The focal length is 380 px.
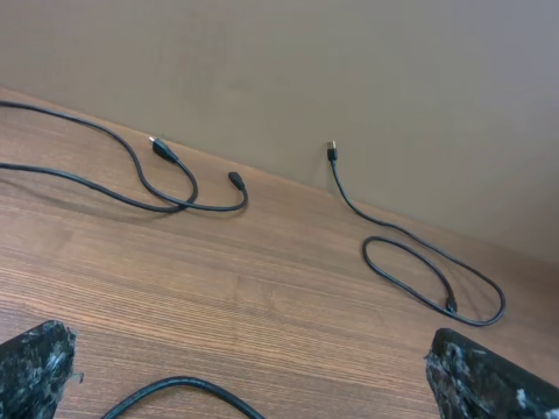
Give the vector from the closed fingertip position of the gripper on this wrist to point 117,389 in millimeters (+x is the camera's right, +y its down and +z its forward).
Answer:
(-99, 84, 144)

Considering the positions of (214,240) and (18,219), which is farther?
(214,240)

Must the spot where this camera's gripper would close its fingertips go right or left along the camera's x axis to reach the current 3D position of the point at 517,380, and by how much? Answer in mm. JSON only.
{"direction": "right", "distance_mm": 50}

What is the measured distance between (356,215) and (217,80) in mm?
308

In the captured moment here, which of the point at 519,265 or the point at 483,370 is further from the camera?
the point at 519,265

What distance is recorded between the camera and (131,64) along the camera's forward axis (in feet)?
1.746

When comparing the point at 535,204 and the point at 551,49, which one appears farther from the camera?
the point at 535,204

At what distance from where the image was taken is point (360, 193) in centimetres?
68.6

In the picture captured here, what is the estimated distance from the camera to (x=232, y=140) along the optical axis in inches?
23.93

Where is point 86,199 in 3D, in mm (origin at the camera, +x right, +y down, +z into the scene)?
(-205, -11, 387)

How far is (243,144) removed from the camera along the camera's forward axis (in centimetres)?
61.5

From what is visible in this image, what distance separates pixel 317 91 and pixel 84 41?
0.343 meters

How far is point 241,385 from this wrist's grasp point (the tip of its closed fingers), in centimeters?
21.1

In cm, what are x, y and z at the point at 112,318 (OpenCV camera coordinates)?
(-12.9, 8.4, 28.2)

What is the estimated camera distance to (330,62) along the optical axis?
563 mm

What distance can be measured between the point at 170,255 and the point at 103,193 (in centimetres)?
11.5

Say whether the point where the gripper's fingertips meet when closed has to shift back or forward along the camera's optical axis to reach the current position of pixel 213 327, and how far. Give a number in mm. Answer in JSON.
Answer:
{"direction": "forward", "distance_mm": 221}

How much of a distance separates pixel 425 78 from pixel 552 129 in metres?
0.254

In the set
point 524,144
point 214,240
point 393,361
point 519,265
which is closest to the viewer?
point 393,361

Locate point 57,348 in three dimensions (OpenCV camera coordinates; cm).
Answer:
(-5.3, 3.3, 8.5)

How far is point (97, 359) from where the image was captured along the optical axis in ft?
0.822

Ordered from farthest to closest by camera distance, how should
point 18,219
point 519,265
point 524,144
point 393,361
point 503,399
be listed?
point 519,265 > point 524,144 > point 393,361 > point 18,219 > point 503,399

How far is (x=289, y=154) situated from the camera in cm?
63.2

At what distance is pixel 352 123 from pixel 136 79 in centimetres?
33.9

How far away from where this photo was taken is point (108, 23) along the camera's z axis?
0.502 m

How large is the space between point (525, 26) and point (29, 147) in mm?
692

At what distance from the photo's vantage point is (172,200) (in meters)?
0.444
